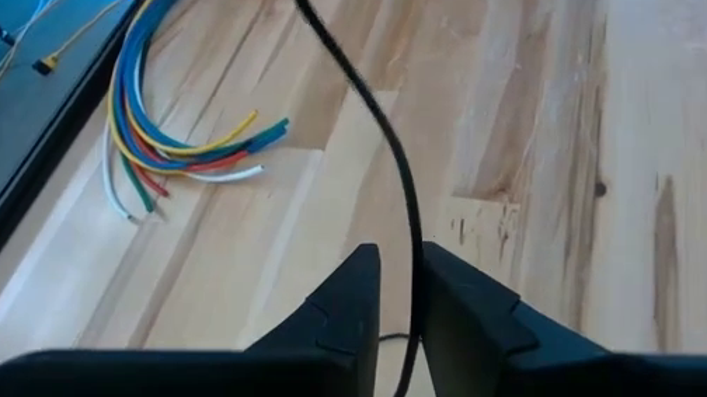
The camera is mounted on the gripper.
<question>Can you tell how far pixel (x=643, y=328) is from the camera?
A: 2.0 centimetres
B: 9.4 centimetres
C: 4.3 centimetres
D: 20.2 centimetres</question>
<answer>D</answer>
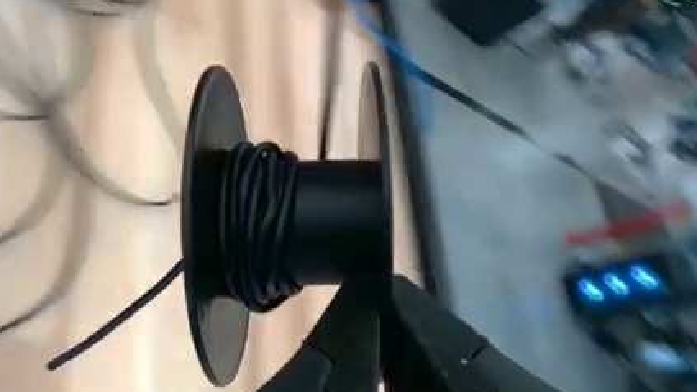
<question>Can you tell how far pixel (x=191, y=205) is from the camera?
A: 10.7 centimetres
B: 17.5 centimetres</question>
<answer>A</answer>
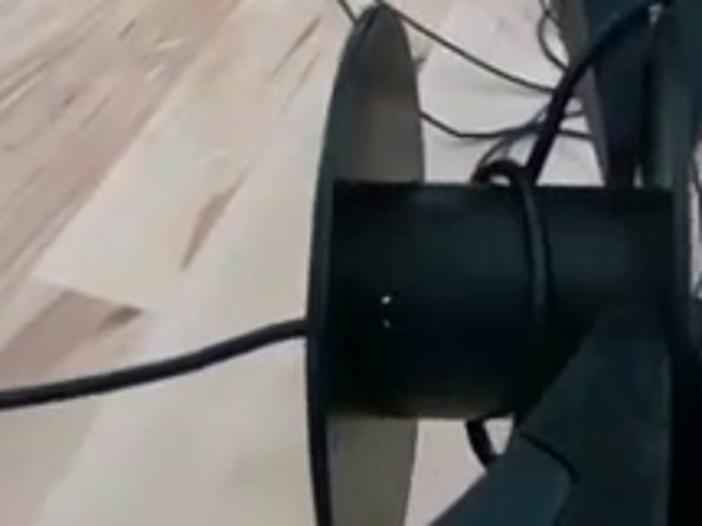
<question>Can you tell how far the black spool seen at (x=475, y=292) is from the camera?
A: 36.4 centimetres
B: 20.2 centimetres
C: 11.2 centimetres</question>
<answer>C</answer>
